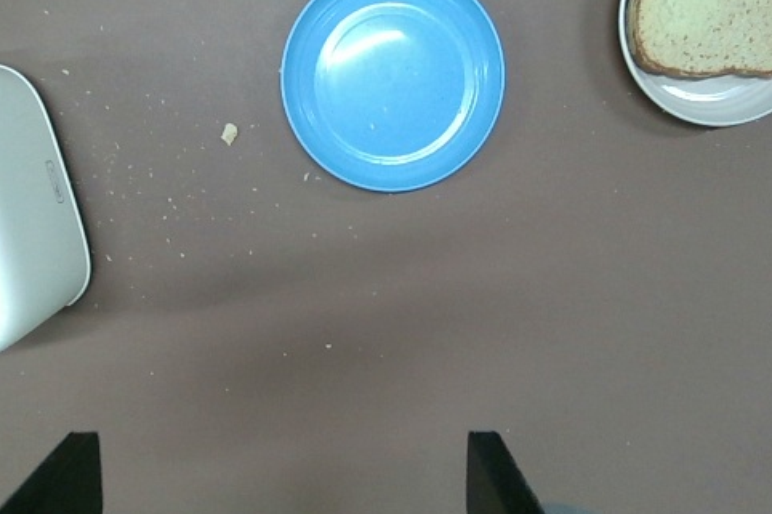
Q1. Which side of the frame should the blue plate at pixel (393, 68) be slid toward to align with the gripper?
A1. left

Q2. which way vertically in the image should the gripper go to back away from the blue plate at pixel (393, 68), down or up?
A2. down

